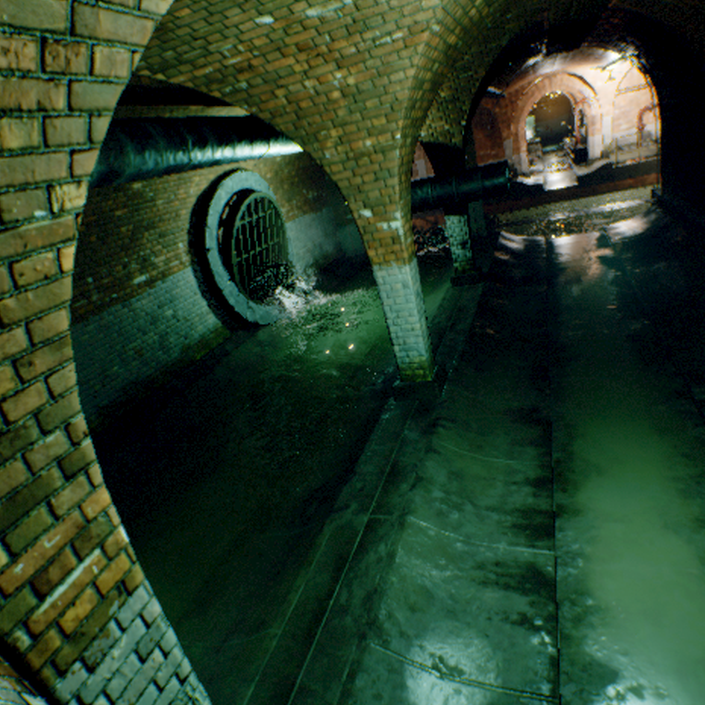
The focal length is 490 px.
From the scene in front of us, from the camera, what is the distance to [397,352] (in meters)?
6.37

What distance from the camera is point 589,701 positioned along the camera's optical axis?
3069mm

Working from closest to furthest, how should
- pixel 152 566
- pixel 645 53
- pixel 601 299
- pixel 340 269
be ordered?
pixel 152 566, pixel 601 299, pixel 645 53, pixel 340 269

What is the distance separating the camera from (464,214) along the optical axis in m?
10.1

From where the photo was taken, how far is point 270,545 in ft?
16.6

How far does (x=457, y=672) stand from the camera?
10.8 ft

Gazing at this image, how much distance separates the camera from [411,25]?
399 centimetres

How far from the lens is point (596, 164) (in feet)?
81.6

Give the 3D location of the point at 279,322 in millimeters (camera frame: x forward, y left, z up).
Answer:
(11944, 1714, 710)

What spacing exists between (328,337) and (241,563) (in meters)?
6.79

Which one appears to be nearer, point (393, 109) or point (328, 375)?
point (393, 109)

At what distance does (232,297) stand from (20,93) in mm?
9303

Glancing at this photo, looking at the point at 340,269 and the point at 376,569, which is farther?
the point at 340,269

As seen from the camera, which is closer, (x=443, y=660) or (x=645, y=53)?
(x=443, y=660)

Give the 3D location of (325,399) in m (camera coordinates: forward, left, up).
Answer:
(8.32, 0.43, -0.82)

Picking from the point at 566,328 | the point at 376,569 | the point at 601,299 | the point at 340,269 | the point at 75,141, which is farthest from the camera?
the point at 340,269

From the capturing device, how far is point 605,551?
4.08m

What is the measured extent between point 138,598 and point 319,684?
75.3 inches

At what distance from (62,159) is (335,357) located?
28.1 ft

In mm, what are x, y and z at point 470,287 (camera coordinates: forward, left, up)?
(10480, -2614, 1404)

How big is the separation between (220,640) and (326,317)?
8794mm

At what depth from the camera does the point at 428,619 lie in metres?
3.64

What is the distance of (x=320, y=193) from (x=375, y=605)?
13.6 metres
